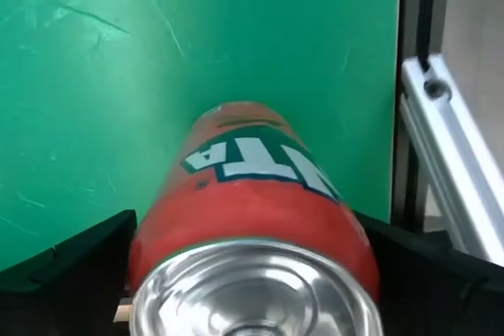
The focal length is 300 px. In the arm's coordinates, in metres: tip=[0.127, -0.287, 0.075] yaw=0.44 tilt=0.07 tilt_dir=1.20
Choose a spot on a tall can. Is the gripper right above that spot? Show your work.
Tall can: at (251, 260)
Spot straight below the gripper: (238, 223)
Error right in the image ≈ -0.004 m
Error up in the image ≈ 0.014 m (as if seen from straight overhead; perspective puts the point's pixel below the landing spot)
Image right, in the arm's axes = (cos(yaw), sin(yaw)) = (cos(0.44), sin(0.44)) = (0.905, 0.426)
Image up, in the arm's axes = (-sin(yaw), cos(yaw)) = (-0.426, 0.905)
Move = error right × image right + error up × image up = -0.004 × (0.905, 0.426) + 0.014 × (-0.426, 0.905) = (-0.010, 0.011) m
Goal = tip + move = (0.127, -0.287) + (-0.010, 0.011) = (0.117, -0.276) m
Length of the move = √((-0.010)² + 0.011²) = 0.015 m
Lined up (within 0.02 m)? 0.015 < 0.02, so yes
